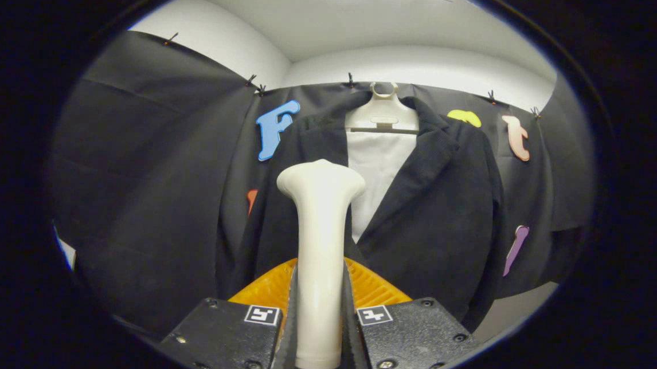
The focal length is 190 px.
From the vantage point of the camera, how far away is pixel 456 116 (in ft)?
2.111

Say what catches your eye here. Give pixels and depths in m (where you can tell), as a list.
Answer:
- dark suit jacket (439, 205): 0.213 m
- black cloth wall (146, 177)
- white shirt panel (378, 165): 0.260 m
- pale floor strip (516, 309)
- white hanger (382, 113)
- cream-white garment steamer (319, 228): 0.127 m

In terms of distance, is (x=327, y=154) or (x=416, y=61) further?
(x=416, y=61)

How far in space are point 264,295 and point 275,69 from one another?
2.105 metres

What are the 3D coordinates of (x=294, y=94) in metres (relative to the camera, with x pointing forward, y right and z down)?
(0.931, -0.193, -0.597)

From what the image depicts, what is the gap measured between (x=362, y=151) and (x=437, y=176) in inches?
4.69

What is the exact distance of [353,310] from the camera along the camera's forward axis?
70 mm

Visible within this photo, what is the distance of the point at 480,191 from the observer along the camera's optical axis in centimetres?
20.2

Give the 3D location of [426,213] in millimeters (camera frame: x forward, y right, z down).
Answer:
(214, 128, 43)

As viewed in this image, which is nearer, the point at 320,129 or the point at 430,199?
the point at 430,199

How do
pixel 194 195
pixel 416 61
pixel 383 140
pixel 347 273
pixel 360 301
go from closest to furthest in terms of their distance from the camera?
pixel 360 301
pixel 347 273
pixel 383 140
pixel 194 195
pixel 416 61

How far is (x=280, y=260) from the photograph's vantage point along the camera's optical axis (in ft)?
0.787

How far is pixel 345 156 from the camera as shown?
0.262 metres

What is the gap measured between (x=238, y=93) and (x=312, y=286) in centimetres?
111.2

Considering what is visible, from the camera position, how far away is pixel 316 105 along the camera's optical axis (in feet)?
2.866

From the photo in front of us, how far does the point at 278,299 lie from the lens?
7.9cm

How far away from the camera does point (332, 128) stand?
0.919 ft

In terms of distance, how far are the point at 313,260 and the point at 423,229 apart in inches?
6.46
